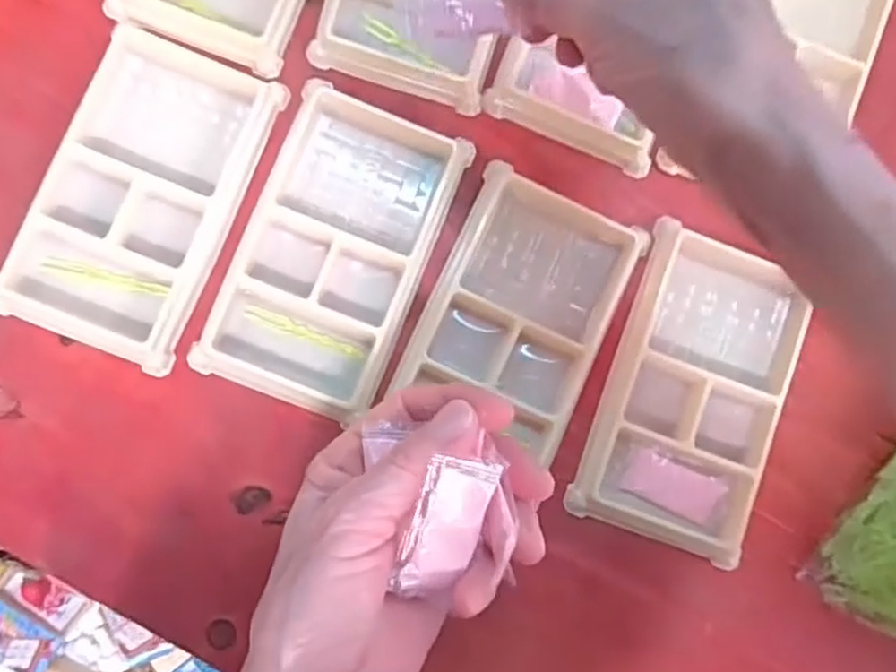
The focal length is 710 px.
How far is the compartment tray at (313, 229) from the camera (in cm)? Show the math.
Endpoints: (390, 113), (272, 398)
Actual size ≈ 13.3 cm
Size in pixels = √((390 − 272)² + (398 − 113)²) = 308 px
Depth = focal length × actual size ÷ size in pixels = 710 × 13.3 ÷ 308 = 30.7 cm
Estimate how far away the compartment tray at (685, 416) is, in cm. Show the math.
Endpoints: (743, 251), (648, 538)
Actual size ≈ 13.3 cm
Size in pixels = √((743 − 648)² + (538 − 251)²) = 302 px
Depth = focal length × actual size ÷ size in pixels = 710 × 13.3 ÷ 302 = 31.3 cm
